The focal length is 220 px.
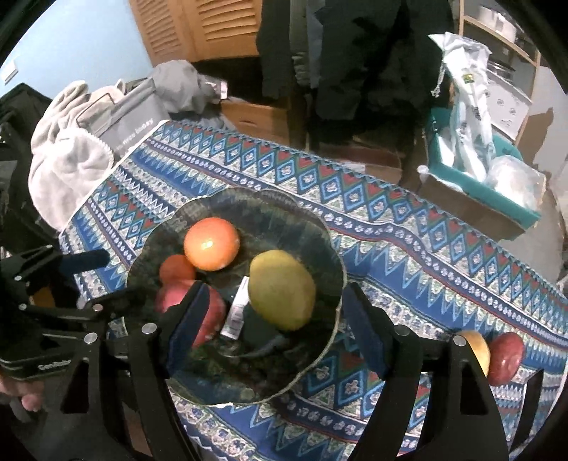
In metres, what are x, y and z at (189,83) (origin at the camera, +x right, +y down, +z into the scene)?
(-0.298, -0.506, 0.597)

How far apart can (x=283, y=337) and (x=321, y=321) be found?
0.050 meters

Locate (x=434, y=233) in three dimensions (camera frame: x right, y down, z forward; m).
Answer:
(0.205, 0.006, 0.227)

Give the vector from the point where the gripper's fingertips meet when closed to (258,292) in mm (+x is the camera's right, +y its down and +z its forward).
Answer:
(-15, 19, 60)

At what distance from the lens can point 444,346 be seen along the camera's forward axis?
5.9 centimetres

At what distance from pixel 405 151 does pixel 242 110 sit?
63.1cm

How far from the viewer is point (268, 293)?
185 mm

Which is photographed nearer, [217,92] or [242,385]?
[242,385]

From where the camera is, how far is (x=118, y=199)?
357mm

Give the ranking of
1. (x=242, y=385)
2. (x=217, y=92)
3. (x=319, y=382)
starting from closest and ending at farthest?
1. (x=319, y=382)
2. (x=242, y=385)
3. (x=217, y=92)

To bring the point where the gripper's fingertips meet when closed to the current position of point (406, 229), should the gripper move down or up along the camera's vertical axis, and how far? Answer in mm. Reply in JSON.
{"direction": "up", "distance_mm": 36}

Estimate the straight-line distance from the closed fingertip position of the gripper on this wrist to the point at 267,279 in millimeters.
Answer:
62

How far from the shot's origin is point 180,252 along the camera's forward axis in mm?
266

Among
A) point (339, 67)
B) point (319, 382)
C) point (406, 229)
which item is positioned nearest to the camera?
point (319, 382)

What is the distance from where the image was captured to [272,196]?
27.9cm

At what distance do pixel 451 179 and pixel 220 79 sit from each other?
924mm

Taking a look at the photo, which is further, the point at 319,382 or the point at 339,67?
the point at 339,67

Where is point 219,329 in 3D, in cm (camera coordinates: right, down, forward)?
(-6.0, 10.9, 21.7)

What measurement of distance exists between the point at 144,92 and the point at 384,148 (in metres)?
0.746

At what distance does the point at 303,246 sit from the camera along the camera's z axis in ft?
0.762

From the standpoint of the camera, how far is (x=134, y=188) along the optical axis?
0.369m

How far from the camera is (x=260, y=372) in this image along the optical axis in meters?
0.189

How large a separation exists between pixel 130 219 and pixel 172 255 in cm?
16.0

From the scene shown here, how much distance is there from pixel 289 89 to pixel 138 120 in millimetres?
404

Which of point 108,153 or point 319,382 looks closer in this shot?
point 319,382

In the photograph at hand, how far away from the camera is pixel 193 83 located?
0.606 meters

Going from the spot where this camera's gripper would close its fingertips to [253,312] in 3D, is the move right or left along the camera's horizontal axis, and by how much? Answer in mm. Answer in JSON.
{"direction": "left", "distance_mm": 24}
